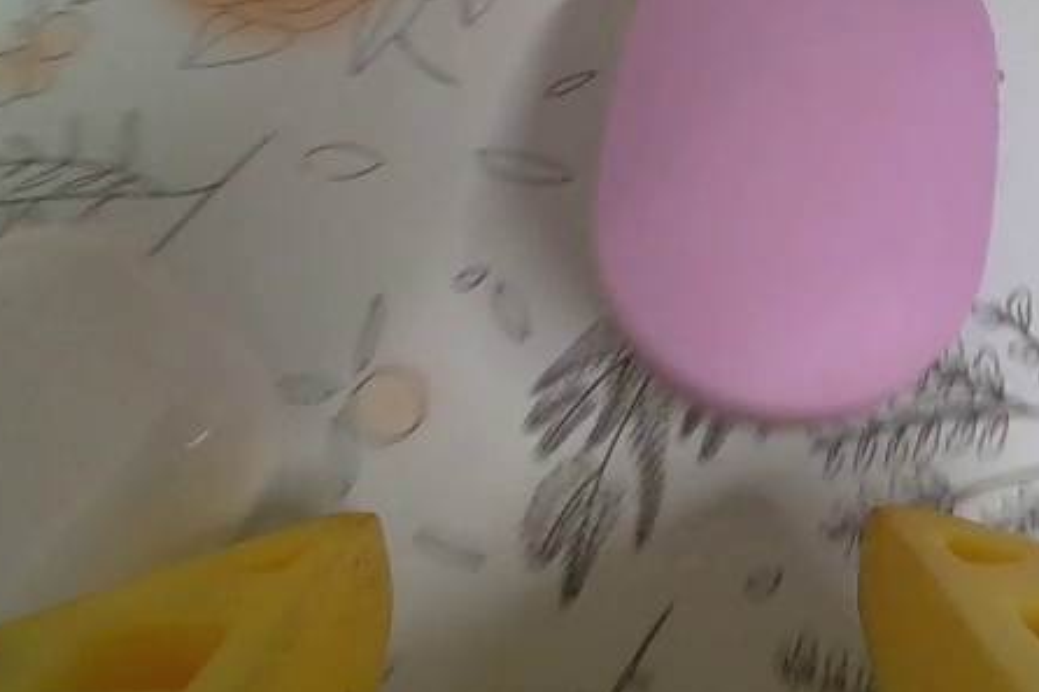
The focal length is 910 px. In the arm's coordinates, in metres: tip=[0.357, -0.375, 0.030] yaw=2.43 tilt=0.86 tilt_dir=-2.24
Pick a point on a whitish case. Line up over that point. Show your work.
Whitish case: pixel (52, 394)
Going straight down, the gripper lands at: (628, 557)
Offset right in the image ≈ -0.058 m
Offset up in the image ≈ 0.016 m
Image right, in the arm's axes = (cos(yaw), sin(yaw)) = (cos(2.43), sin(2.43)) = (-0.757, 0.653)
Image up, in the arm's axes = (-sin(yaw), cos(yaw)) = (-0.653, -0.757)
Move = offset right × image right + offset up × image up = -0.058 × (-0.757, 0.653) + 0.016 × (-0.653, -0.757) = (0.033, -0.050) m
New position = tip + move = (0.357, -0.375) + (0.033, -0.050) = (0.390, -0.425) m
Length of the move = √(0.033² + (-0.050)²) = 0.060 m
Already lined up (within 0.02 m)? 0.060 ≥ 0.02, so no
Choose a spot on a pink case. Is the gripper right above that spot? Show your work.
Pink case: pixel (797, 161)
Going straight down, the gripper lands at: (628, 557)
Offset right in the image ≈ 0.020 m
Offset up in the image ≈ 0.037 m
Image right, in the arm's axes = (cos(yaw), sin(yaw)) = (cos(2.43), sin(2.43)) = (-0.757, 0.653)
Image up, in the arm's axes = (-sin(yaw), cos(yaw)) = (-0.653, -0.757)
Move = offset right × image right + offset up × image up = 0.020 × (-0.757, 0.653) + 0.037 × (-0.653, -0.757) = (-0.039, -0.015) m
New position = tip + move = (0.357, -0.375) + (-0.039, -0.015) = (0.318, -0.390) m
Length of the move = √((-0.039)² + (-0.015)²) = 0.042 m
Lined up (within 0.02 m)? 0.042 ≥ 0.02, so no
